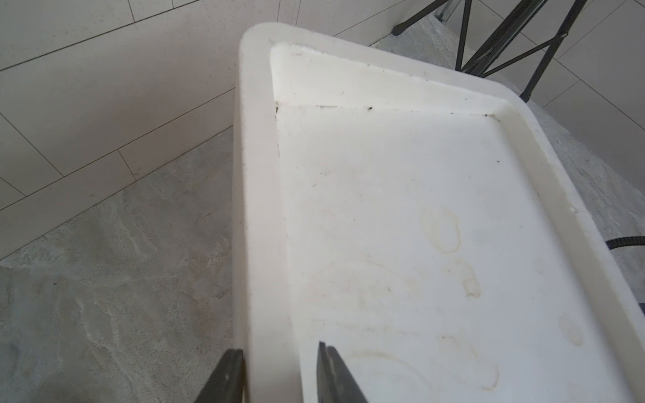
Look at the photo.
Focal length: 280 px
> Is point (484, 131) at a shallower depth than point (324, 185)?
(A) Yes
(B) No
(B)
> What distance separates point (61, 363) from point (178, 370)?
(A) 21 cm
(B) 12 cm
(B)
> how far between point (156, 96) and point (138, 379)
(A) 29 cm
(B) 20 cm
(A)
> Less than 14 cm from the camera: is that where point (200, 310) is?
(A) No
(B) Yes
(A)
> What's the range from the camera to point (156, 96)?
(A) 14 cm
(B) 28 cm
(B)
